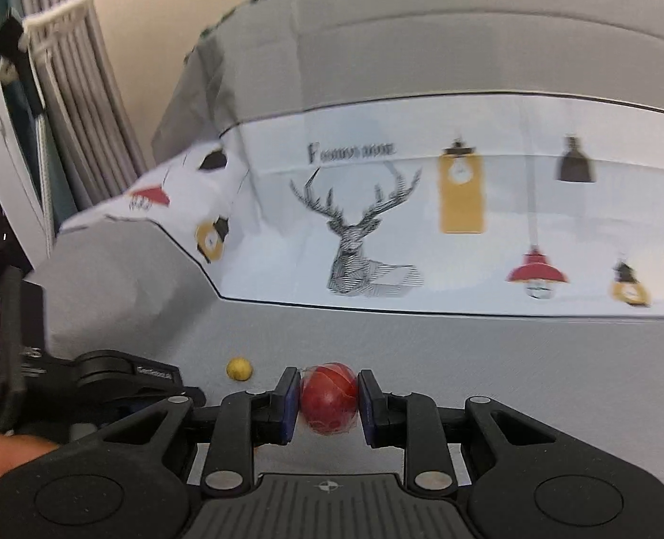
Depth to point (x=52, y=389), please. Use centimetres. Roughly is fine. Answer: 14
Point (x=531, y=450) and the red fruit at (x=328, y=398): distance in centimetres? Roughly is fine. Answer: 8
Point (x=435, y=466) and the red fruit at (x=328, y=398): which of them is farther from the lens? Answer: red fruit at (x=328, y=398)
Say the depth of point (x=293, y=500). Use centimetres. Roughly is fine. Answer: 5
